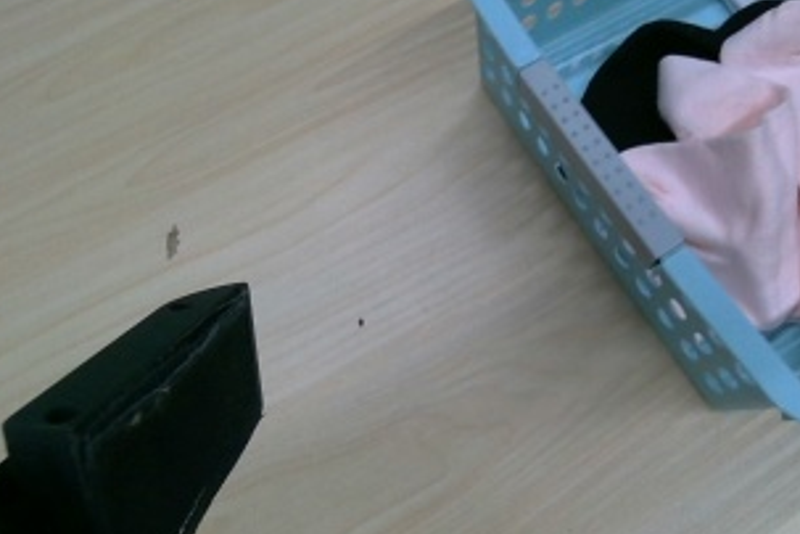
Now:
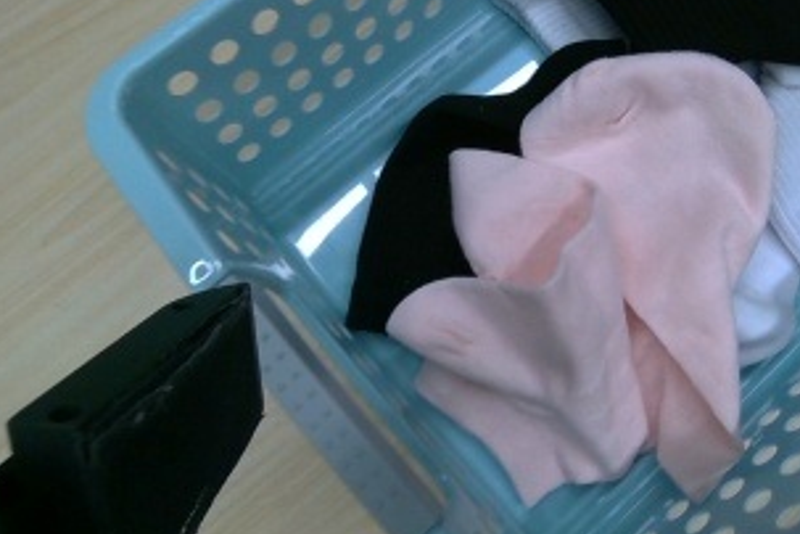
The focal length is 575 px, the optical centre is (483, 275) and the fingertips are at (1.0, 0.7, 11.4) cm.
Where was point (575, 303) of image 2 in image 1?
[769, 155]
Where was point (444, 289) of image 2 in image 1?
[649, 152]
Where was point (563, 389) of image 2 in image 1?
[745, 231]
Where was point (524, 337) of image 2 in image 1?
[715, 187]
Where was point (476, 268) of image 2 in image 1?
[681, 134]
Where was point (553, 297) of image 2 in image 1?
[756, 142]
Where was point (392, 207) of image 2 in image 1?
[599, 103]
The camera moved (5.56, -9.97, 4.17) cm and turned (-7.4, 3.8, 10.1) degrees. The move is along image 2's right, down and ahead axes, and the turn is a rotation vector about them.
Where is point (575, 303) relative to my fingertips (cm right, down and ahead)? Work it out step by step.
Match in image 1: (769, 155)
Lens distortion: small
Corrected for the turn = (769, 155) rotated by (7.4, -3.8, -10.1) degrees = (702, 34)
Disparity in y = 34 - 303 = -269 px
Pixels from centre = 34 - 275 = -241 px
Depth = (focal length * move down - pixels from centre * move ahead) / disparity = (575 * (-9.97) - (-241) * 4.17) / (-269) = (-5732.75 - (-1004.97)) / (-269) = -4727.78 / (-269) = 17.6 cm
Right of the camera = (x - centre x) * depth / focal length = (575 - 483) * 17.6 / 575 = 2.8 cm
Down from the camera = (y - centre y) * depth / focal length = (303 - 275) * 17.6 / 575 = 0.9 cm
From the fingertips = (right, down, depth) - fingertips = (2.8, 0.9, 17.6) - (1.0, 0.7, 11.4) = (1.8, 0.2, 6.2) cm
If I closed now, would that point be between the fingertips? no
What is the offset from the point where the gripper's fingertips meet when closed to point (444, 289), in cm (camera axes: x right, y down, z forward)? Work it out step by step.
Match in image 1: (649, 152)
Lens distortion: small
Corrected for the turn = (649, 152) rotated by (7.4, -3.8, -10.1) degrees = (583, 50)
Disparity in y = 50 - 289 = -239 px
Pixels from centre = 50 - 275 = -225 px
Depth = (focal length * move down - pixels from centre * move ahead) / disparity = (575 * (-9.97) - (-225) * 4.17) / (-239) = (-5732.75 - (-938.25)) / (-239) = -4794.5 / (-239) = 20.1 cm
Right of the camera = (x - centre x) * depth / focal length = (444 - 483) * 20.1 / 575 = -1.4 cm
Down from the camera = (y - centre y) * depth / focal length = (289 - 275) * 20.1 / 575 = 0.5 cm
From the fingertips = (right, down, depth) - fingertips = (-1.4, 0.5, 20.1) - (1.0, 0.7, 11.4) = (-2.4, -0.2, 8.7) cm
If I closed now, would that point be between the fingertips? no
